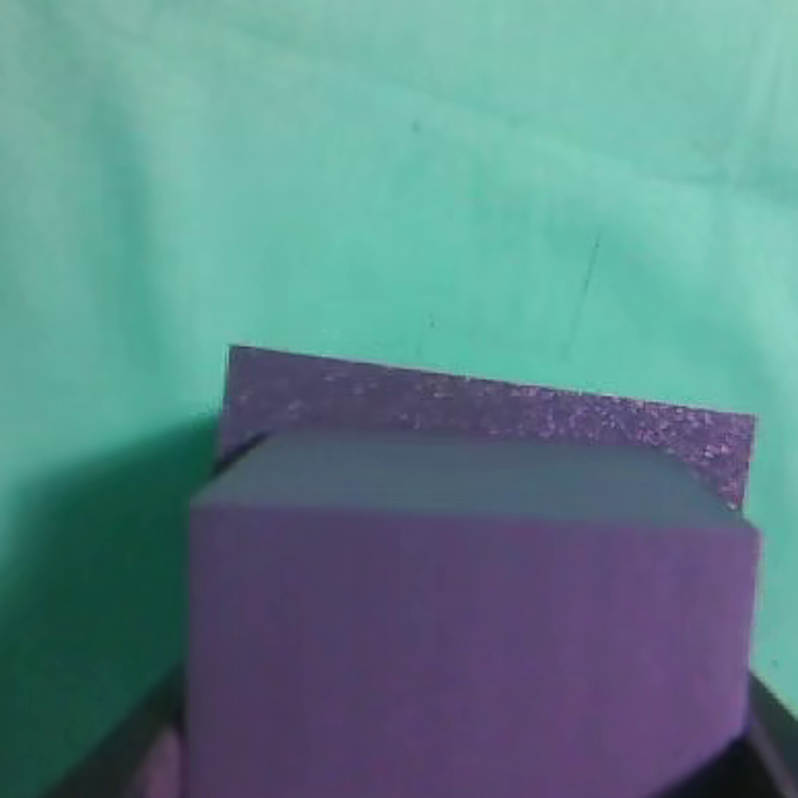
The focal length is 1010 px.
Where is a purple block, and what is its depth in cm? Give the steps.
Position in the image: (469, 648)
Edges: (188, 709), (743, 720)
Size in the image = √((743 - 188)² + (720 - 709)²) = 555 px
True size ≈ 5.3 cm
Depth = focal length × true size / size in the image = 1010 × 5.3 / 555 = 9.6 cm
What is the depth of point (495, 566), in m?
0.09
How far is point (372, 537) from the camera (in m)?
0.09
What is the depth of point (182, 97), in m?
0.23
